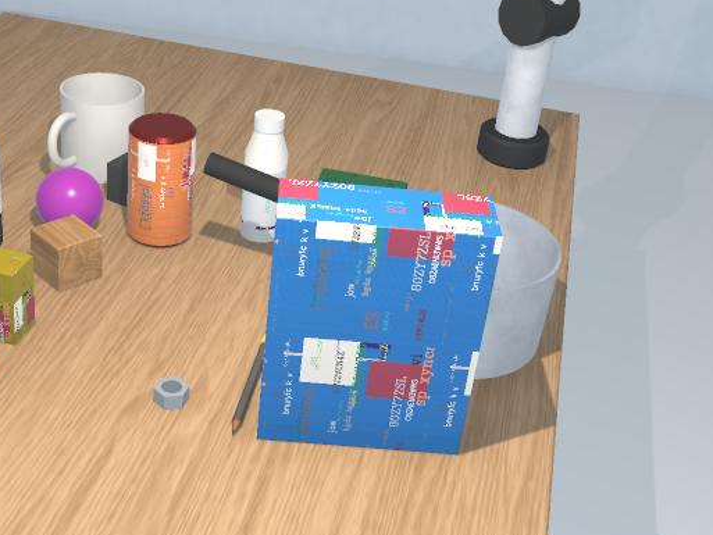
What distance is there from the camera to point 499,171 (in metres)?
1.377

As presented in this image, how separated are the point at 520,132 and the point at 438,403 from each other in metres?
0.572

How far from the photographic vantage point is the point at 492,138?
1.379 meters

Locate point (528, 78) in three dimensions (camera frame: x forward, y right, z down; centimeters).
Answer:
(134.1, 20.3, -22.3)

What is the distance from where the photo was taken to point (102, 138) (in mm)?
1211

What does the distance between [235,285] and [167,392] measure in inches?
7.71

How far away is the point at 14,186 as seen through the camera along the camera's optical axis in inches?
47.64

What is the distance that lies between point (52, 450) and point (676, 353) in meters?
1.840

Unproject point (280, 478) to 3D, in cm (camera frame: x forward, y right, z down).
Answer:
(87.1, -5.8, 16.1)

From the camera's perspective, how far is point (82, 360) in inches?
38.05

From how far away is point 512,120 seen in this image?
1.372 metres

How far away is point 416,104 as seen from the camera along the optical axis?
1525 millimetres

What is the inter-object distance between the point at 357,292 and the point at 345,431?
0.430ft

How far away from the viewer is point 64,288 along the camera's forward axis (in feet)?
3.449

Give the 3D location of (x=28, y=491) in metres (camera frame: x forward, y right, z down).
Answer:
(0.827, -0.240, 0.164)

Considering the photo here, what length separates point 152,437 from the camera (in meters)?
0.894
